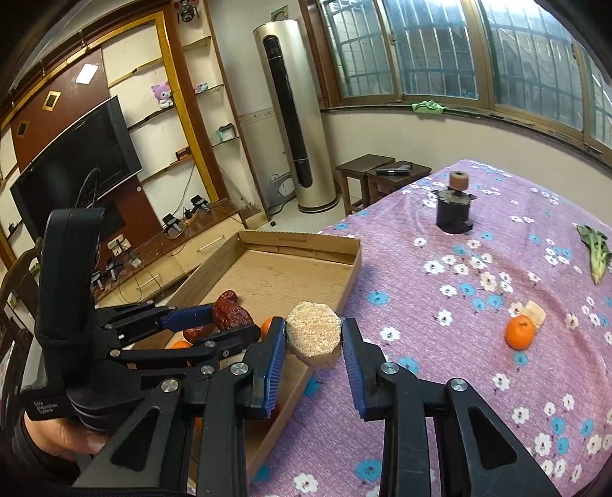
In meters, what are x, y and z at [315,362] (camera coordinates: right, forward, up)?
(0.002, 0.116, -0.052)

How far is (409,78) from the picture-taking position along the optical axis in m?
1.168

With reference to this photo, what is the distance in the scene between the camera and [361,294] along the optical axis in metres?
0.278

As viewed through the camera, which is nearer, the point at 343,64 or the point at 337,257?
the point at 337,257

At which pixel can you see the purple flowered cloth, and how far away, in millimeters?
[459, 306], 231 millimeters

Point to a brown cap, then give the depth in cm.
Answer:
(459, 181), 28.9 cm

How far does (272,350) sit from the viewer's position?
9.2 cm

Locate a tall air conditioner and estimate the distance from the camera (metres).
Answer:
(295,114), 1.517 metres

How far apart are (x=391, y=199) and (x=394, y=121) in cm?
127.4

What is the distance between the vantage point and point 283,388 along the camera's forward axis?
0.194 m

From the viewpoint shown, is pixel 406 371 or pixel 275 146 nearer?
pixel 406 371

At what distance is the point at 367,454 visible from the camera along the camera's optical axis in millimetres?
141

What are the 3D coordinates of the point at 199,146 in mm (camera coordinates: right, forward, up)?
(-894, 1556, 927)

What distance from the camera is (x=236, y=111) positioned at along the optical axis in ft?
5.238

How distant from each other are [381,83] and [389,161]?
2.327ft

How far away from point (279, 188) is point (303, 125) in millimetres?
720

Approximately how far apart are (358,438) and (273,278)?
8.79 inches

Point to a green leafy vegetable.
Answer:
[595, 252]

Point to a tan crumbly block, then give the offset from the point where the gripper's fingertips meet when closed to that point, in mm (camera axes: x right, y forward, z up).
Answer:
(314, 334), offset (0, -12, 0)

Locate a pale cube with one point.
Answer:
(534,311)

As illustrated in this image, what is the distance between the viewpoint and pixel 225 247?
34.7cm

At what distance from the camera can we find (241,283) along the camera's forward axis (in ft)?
1.047

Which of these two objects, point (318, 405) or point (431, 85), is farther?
point (431, 85)
